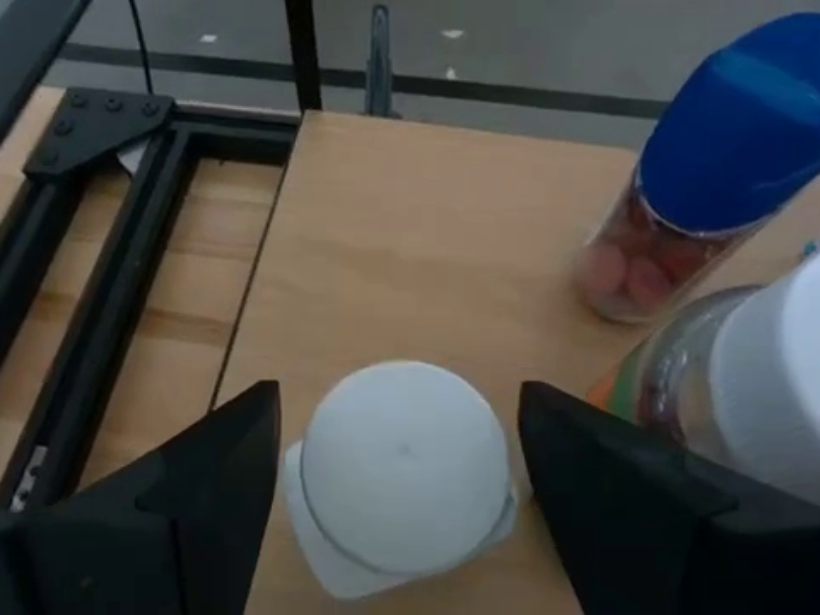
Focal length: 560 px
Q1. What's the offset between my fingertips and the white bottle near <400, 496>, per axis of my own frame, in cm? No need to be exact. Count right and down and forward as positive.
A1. 0, 1, -2

